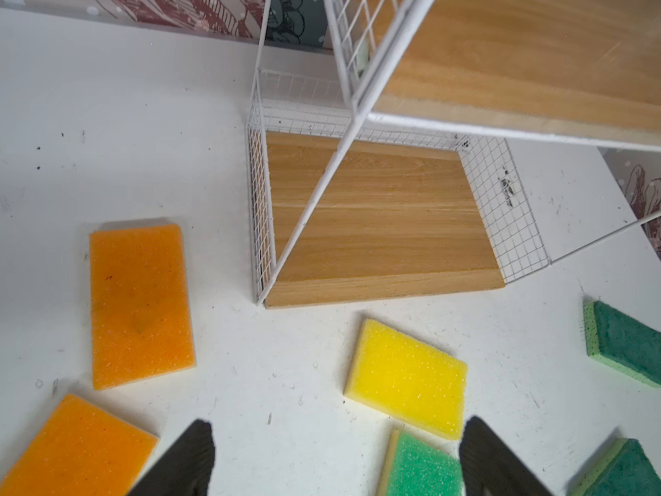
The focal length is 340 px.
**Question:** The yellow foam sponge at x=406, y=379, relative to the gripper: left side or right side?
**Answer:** right

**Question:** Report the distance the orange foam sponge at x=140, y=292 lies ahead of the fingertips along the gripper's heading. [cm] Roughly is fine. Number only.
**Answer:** 17

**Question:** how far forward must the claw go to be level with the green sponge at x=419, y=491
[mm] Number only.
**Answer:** 104

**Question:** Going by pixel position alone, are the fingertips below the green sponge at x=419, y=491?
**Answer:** no

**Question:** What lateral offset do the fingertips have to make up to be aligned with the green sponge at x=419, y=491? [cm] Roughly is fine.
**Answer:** 7 right

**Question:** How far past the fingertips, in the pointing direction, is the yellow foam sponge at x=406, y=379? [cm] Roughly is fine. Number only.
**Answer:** 17

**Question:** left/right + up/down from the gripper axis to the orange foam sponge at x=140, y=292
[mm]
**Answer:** 153 left, 71 down

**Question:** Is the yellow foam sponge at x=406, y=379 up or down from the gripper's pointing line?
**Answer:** down

